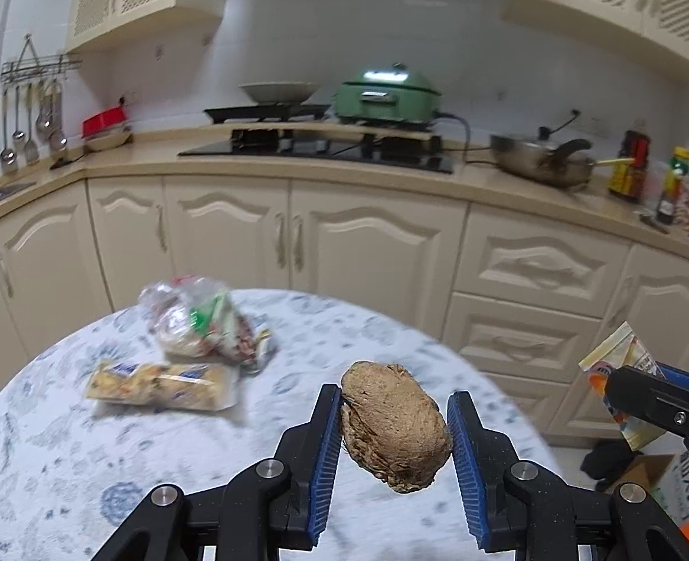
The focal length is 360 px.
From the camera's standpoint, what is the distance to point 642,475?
0.706 metres

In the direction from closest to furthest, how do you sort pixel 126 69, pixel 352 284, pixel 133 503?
pixel 133 503 < pixel 352 284 < pixel 126 69

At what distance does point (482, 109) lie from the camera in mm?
1187

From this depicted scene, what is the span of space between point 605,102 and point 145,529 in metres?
1.536

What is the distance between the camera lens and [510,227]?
79.1 cm

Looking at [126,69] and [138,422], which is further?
[126,69]

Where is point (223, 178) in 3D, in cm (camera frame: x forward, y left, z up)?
(93.0, 32.1, 26.6)

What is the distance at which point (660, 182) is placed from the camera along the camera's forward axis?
90.6 cm

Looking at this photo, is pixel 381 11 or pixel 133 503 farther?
pixel 381 11

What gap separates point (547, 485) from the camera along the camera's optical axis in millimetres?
62

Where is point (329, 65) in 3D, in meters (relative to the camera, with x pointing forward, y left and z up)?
(1.268, 0.081, 0.812)

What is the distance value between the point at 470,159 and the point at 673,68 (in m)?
0.849

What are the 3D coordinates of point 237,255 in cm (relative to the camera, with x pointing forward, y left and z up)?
(102.4, 29.8, 7.2)

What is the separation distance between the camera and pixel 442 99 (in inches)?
47.79

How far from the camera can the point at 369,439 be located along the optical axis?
4.56 inches

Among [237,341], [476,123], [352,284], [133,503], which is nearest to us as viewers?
[133,503]

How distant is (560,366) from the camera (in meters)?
0.910

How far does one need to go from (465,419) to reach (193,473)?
0.244m

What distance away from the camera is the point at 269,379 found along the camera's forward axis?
35.2 centimetres

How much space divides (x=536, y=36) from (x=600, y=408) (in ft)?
4.223

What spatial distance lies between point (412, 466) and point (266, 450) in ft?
0.676

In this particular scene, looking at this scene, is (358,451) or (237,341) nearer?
(358,451)

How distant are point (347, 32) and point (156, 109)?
973 mm
